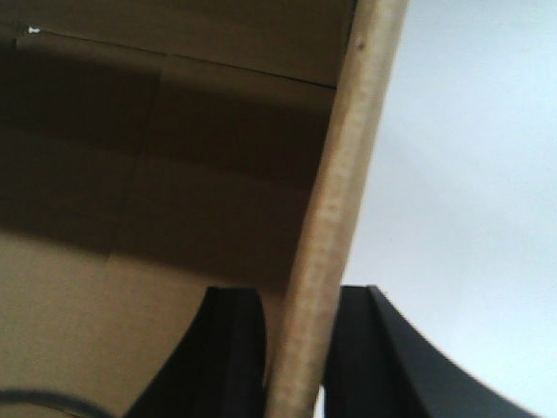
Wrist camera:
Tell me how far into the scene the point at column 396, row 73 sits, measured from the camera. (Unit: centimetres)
37.7

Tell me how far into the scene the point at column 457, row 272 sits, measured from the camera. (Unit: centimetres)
34.6

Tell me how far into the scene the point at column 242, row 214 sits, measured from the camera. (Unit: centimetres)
33.5

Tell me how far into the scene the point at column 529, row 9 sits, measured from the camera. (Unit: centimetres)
38.3

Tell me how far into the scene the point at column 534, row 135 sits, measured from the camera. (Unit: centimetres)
36.4

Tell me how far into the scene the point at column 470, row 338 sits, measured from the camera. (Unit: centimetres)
33.9

